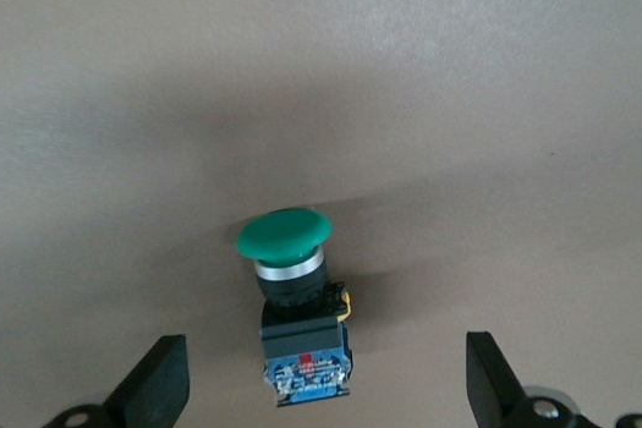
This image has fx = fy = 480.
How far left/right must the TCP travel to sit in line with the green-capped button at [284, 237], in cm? left 1.9 centimetres
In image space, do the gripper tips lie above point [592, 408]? yes
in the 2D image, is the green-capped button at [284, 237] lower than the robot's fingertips no
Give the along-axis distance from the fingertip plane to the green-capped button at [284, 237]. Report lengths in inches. 1.2 inches
